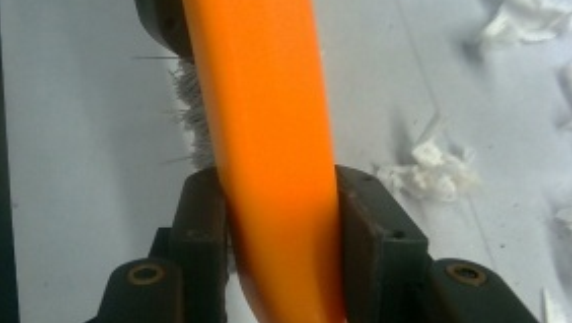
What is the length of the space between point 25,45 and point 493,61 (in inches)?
9.21

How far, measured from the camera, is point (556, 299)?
0.199 meters

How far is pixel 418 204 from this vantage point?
8.06 inches

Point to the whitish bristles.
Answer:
(197, 106)

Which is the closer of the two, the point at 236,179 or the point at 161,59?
the point at 236,179

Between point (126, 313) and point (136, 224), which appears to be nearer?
point (126, 313)

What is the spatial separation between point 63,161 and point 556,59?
0.247m

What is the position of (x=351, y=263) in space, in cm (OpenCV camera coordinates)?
(1.2, 2.0, 8.6)

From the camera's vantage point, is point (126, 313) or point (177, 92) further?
point (177, 92)

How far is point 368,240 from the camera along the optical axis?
0.258 feet

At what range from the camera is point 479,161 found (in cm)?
21.7

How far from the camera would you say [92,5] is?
0.713 feet

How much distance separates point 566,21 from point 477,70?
0.059m

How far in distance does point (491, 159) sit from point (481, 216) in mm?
29

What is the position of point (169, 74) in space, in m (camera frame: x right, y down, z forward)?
(-0.057, -0.042, 0.211)

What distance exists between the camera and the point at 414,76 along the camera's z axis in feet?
0.746

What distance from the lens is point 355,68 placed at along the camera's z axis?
0.225 meters

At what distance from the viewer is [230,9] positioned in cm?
8.0
